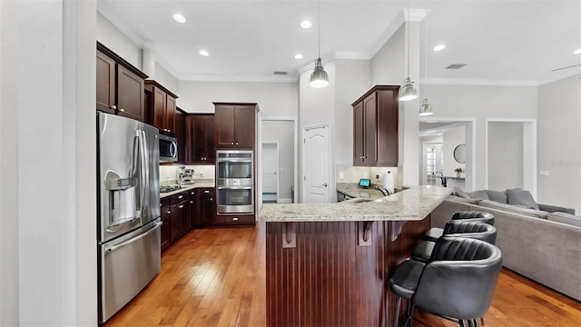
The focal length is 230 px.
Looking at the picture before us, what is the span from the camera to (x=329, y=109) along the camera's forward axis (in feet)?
15.1

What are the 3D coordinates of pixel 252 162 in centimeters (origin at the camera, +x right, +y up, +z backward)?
(-79, 3, -483)

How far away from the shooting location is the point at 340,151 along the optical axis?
4.55 metres

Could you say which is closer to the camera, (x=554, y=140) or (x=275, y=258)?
(x=275, y=258)

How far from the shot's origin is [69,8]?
1.25 m

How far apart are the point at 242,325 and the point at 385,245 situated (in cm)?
135

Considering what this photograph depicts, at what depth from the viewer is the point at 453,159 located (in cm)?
918

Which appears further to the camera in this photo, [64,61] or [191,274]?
[191,274]

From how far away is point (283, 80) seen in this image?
556cm

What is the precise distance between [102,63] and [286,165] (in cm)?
700

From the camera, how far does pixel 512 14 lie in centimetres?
320

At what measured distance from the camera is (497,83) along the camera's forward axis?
224 inches

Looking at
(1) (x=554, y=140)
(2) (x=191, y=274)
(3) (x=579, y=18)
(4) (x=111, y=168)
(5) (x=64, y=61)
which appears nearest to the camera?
(5) (x=64, y=61)

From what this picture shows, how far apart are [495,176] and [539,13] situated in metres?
4.46

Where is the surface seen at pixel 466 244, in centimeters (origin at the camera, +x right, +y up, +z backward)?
(106, -49, -140)

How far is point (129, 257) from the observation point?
2.18 meters

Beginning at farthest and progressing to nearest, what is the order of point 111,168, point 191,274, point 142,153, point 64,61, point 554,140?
point 554,140, point 191,274, point 142,153, point 111,168, point 64,61

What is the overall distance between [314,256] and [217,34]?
3.73m

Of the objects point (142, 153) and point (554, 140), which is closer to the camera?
point (142, 153)

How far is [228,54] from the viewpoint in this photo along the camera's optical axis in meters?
4.40

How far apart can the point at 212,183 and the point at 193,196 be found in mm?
593

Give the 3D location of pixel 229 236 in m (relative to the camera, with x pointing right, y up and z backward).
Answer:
(-1.13, -1.34, -4.23)

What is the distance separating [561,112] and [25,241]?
889cm
